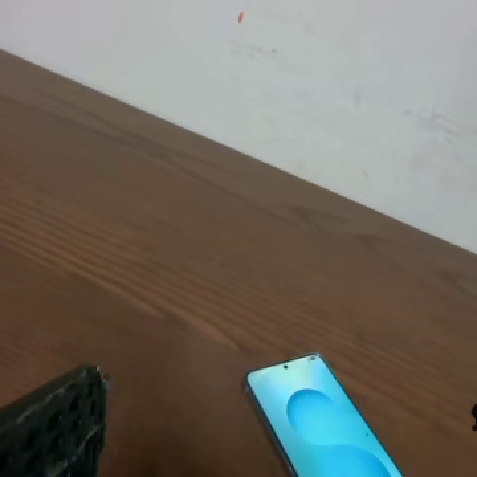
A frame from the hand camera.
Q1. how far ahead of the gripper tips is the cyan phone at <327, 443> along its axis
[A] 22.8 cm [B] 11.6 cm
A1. [B]

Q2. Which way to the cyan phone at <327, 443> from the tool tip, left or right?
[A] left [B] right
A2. [B]

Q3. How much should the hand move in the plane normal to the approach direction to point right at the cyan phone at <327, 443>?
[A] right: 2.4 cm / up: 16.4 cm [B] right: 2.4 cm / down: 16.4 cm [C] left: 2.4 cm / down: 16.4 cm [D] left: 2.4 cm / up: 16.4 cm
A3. [B]

